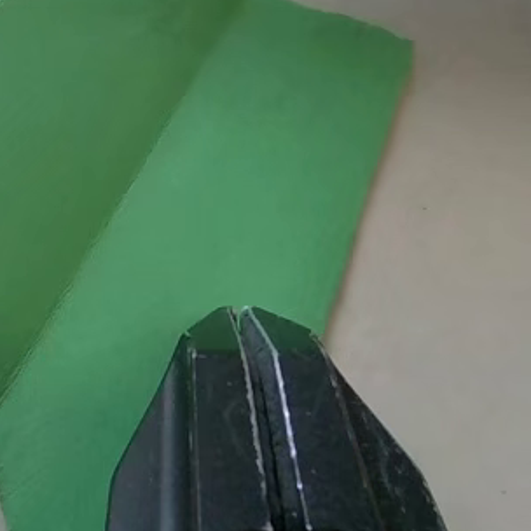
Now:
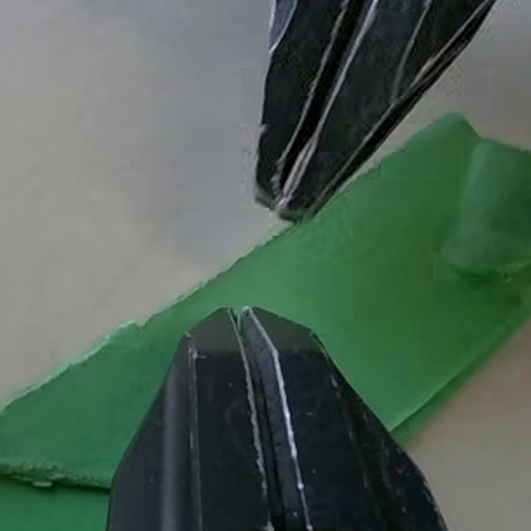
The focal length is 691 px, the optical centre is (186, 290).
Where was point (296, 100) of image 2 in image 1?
moved
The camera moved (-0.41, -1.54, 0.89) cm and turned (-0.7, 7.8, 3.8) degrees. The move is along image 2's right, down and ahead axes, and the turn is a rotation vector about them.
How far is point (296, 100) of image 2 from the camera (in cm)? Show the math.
In image 1: it moved, so can't triangulate
Estimated depth ≈ 8.7 cm
